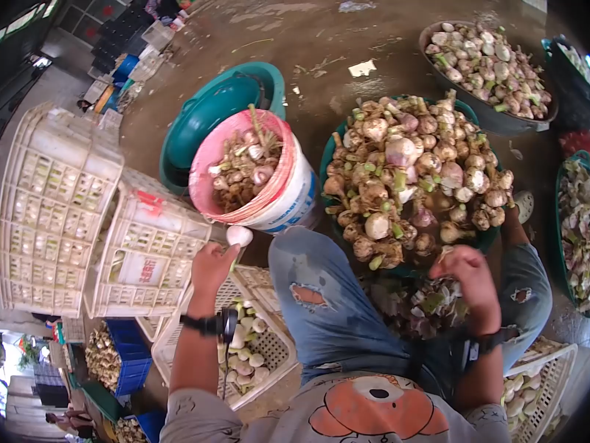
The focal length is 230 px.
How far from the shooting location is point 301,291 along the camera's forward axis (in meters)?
0.425

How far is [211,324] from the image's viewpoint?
339mm

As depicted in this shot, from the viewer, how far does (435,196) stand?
1.792 ft

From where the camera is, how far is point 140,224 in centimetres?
41.4

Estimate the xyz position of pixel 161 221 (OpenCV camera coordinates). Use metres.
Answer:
(-0.309, 0.000, 0.463)

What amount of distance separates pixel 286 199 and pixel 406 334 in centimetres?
52.7

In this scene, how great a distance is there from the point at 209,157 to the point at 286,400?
890mm

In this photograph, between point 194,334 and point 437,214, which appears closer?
point 194,334

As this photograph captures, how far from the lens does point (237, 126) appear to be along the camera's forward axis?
2.012 ft

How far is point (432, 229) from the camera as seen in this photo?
532 mm

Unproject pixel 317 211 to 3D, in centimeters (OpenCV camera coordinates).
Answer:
(7.8, -3.5, 77.0)

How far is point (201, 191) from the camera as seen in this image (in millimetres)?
580

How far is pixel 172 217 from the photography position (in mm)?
497

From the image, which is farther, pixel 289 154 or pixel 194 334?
pixel 289 154

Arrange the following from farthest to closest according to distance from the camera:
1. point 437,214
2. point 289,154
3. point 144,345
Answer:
point 144,345 → point 437,214 → point 289,154

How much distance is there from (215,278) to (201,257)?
2.24 inches

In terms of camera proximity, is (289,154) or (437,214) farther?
(437,214)

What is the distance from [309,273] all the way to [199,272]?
211 mm

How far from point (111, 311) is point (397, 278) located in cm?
81.3

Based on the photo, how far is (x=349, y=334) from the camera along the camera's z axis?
388mm

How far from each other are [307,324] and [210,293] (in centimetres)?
19.3

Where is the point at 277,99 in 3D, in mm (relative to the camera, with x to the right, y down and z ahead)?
(-63, -469, 783)

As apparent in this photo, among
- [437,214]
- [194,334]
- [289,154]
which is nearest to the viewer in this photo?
[194,334]
